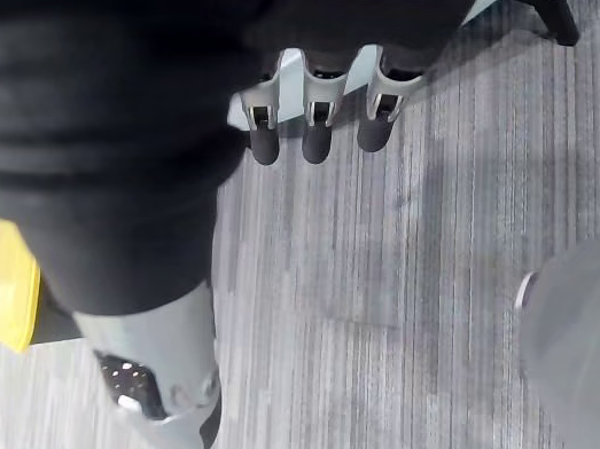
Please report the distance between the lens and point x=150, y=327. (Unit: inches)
2.2 in, roughly.
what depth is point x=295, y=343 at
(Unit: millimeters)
Roughly 725 mm.
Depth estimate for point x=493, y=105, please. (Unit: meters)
Point x=493, y=105 sits about 0.590 m away.
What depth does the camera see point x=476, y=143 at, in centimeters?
Point x=476, y=143 sits about 59.2 cm away.
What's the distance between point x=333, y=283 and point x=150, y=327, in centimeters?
Around 65.9 cm, point to point.
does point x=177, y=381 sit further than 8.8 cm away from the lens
No
